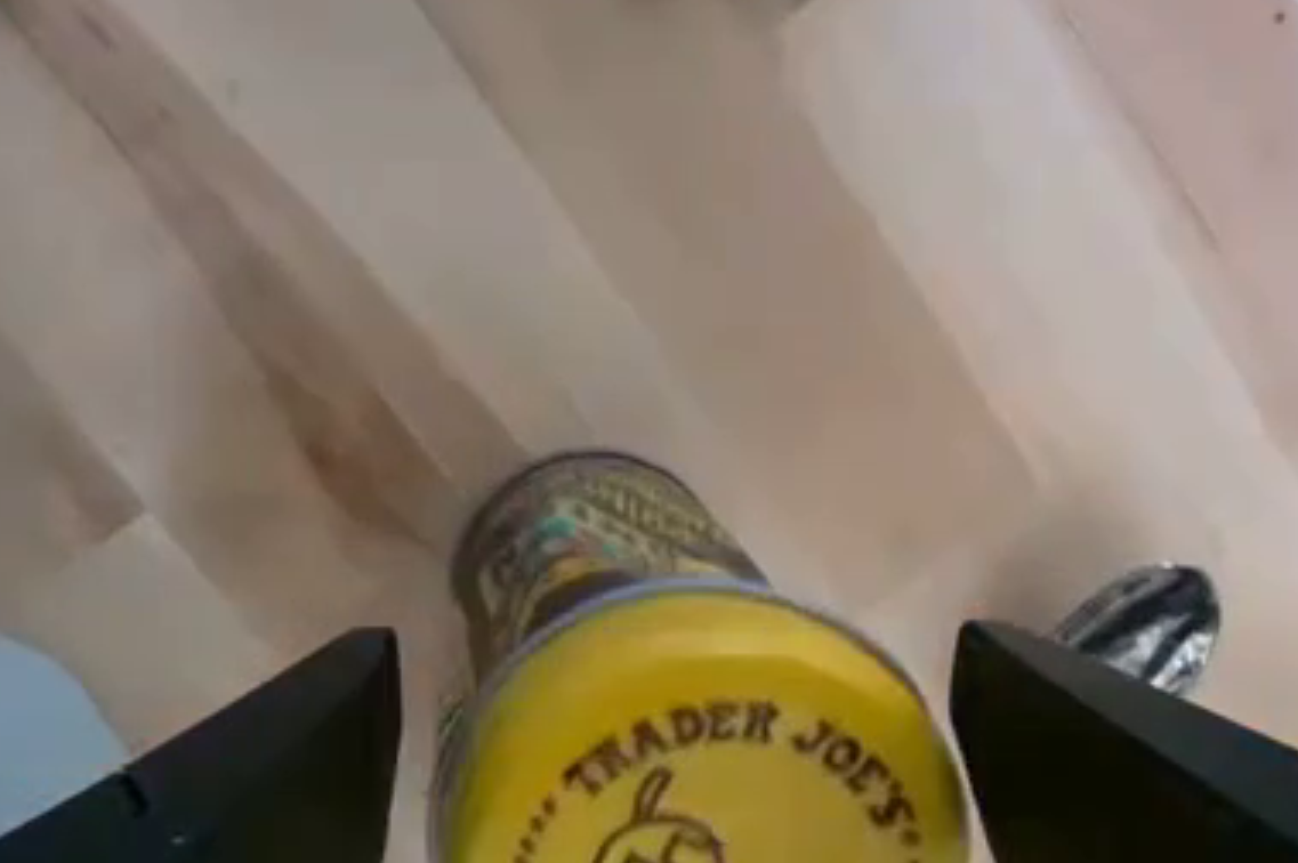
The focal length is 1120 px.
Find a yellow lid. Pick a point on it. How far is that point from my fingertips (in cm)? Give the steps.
Where the fingertips would meet: at (703, 684), depth: about 10.9 cm
Yellow lid: at (686, 854), depth: about 9.3 cm
Ahead = object depth - fingertip depth = 9.3 - 10.9 = -1.6 cm
Right of the fingertips: about -0.3 cm
Down from the fingertips: about 1.2 cm
Total distance = sqrt(ahead^2 + right^2 + down^2) = sqrt((-1.6)^2 + (-0.3)^2 + 1.2^2) = 2.0 cm
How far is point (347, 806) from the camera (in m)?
0.089
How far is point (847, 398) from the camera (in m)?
0.202
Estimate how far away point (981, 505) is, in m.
0.209
